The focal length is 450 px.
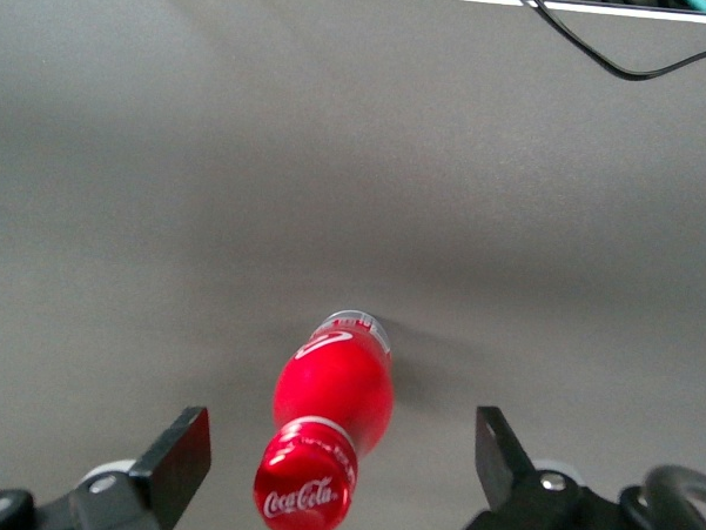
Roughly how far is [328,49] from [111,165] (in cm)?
16.7

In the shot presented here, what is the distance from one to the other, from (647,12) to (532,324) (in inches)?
8.76

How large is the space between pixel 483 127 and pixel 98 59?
0.873 feet

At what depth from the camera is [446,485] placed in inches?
11.86

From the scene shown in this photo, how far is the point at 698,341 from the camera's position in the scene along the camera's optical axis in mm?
292

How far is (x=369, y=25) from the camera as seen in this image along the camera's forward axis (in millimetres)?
300

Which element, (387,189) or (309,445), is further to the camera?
(387,189)

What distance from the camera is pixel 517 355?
298mm

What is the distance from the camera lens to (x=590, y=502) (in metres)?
0.094

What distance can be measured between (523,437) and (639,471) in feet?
0.264

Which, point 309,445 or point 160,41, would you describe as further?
point 160,41

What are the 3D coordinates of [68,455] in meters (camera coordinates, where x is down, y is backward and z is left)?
(0.131, -0.315, 0.195)

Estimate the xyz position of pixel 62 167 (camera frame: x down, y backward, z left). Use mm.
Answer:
(-67, -313, 199)

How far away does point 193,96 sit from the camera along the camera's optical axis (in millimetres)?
307

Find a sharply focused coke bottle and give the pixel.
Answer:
(330, 416)

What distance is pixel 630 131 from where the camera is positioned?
0.293 metres

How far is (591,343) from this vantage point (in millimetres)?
296
